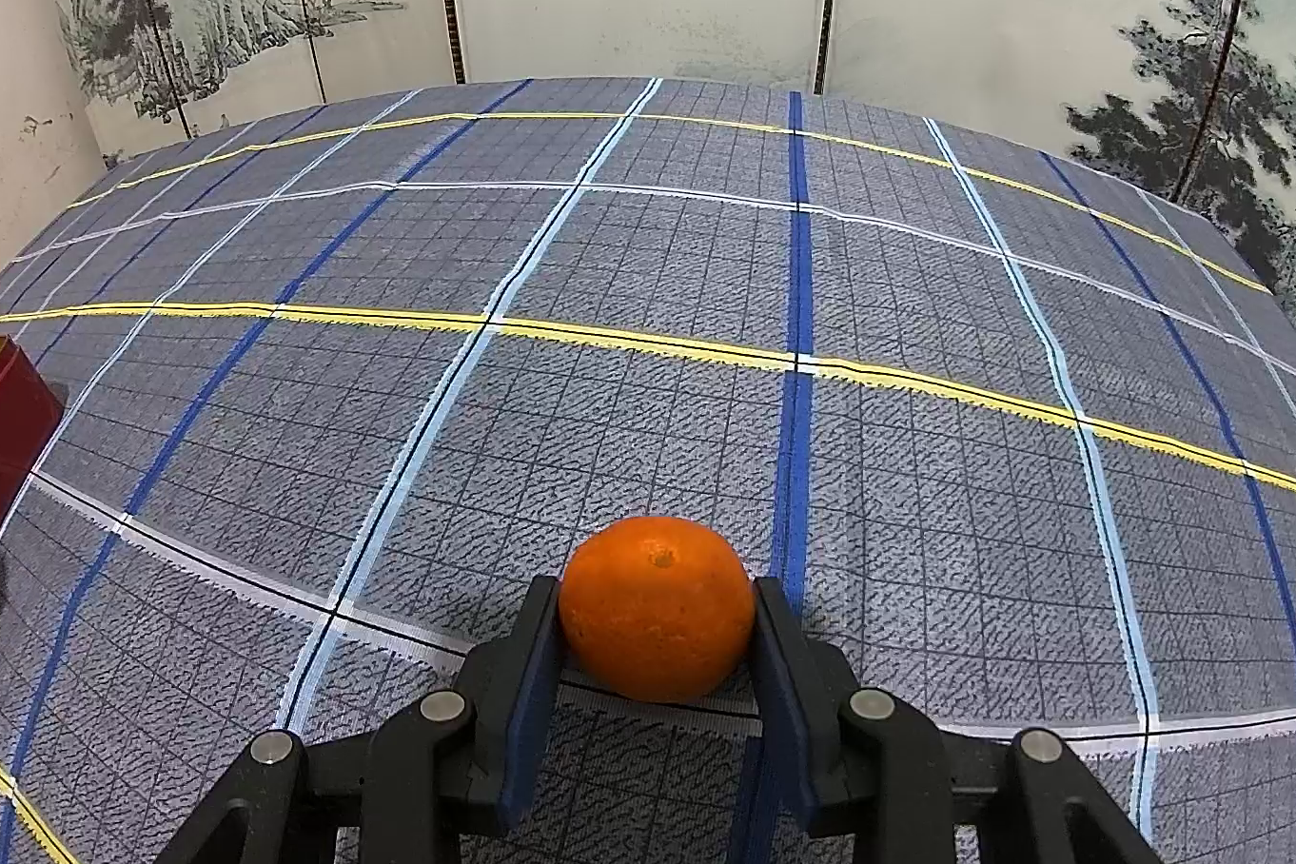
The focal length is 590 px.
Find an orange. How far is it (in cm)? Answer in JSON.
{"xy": [657, 606], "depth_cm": 9.6}
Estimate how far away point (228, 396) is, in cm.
17.3
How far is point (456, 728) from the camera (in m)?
0.070
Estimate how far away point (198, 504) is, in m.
0.143
